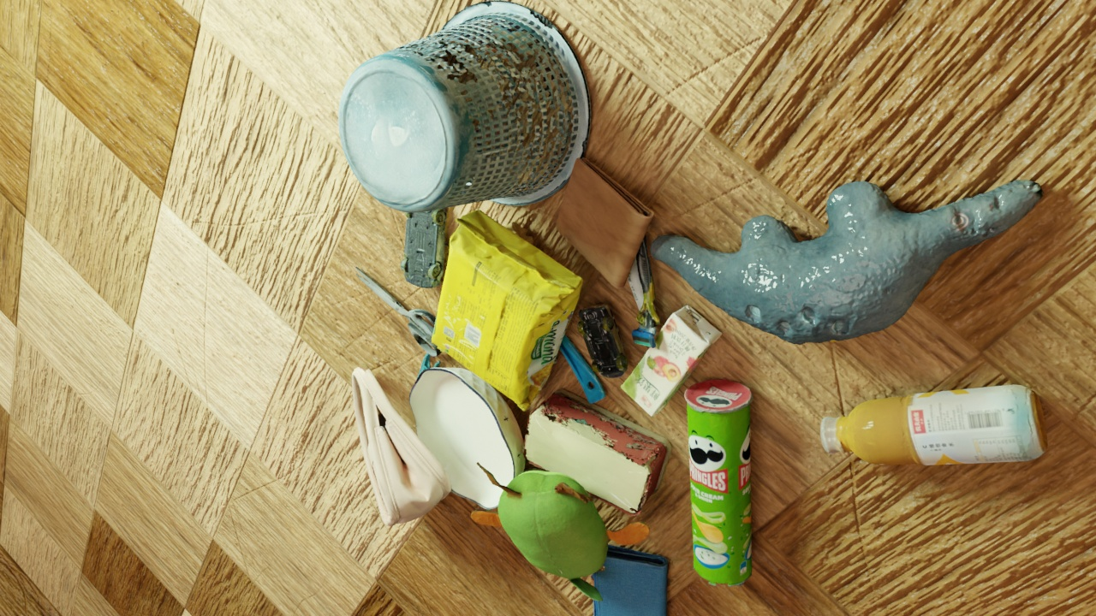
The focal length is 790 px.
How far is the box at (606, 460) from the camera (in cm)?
96.1
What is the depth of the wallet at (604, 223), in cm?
85.2
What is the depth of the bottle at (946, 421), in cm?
74.3
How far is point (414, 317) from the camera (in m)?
1.083
